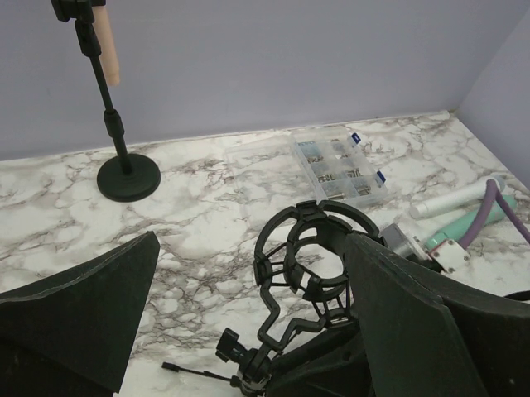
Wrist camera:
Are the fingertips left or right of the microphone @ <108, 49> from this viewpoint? right
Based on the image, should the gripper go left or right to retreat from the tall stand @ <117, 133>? right
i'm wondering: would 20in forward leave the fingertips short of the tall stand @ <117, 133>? no
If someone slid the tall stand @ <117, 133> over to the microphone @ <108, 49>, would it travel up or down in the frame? up
